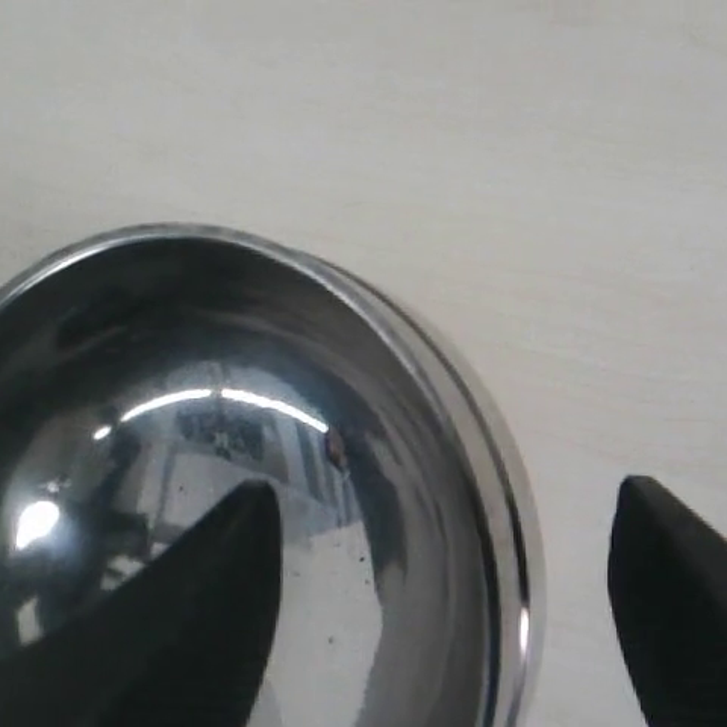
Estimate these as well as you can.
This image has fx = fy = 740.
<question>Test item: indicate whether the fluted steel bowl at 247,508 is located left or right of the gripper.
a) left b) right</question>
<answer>a</answer>
